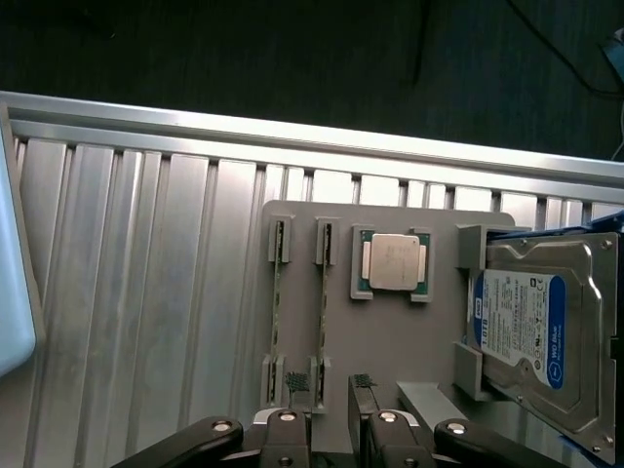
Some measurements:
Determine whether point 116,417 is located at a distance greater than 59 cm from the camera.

no

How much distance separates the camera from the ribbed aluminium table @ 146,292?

approximately 31.2 cm

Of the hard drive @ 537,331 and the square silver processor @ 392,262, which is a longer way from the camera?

the square silver processor

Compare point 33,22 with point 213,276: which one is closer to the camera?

point 213,276

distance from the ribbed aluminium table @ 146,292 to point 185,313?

approximately 3.7 cm

